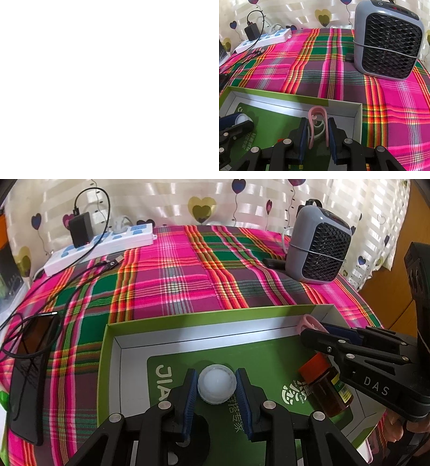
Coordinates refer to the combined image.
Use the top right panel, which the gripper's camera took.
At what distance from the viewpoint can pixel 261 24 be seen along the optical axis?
0.355 metres

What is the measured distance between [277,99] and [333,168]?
0.116m

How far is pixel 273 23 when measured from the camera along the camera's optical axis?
1.172 feet

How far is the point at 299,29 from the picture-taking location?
1.254 feet

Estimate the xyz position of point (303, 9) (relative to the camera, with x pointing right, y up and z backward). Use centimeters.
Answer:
(-7.1, 28.0, -31.6)

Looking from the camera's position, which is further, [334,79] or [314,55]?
[314,55]

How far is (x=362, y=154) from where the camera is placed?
0.060 meters

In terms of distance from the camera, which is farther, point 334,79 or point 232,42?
point 232,42

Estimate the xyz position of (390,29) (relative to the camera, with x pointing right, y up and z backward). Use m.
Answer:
(0.088, 0.077, -0.109)

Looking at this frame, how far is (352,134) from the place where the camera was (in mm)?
119

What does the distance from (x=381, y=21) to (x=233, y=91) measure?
0.917 feet

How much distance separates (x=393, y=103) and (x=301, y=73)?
17.0 centimetres

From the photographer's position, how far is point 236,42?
1.223 feet

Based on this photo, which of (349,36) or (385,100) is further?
(349,36)

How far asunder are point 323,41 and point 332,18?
13.0 centimetres

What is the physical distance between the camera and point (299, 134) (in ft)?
0.273

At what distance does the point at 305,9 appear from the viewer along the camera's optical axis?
31.5cm
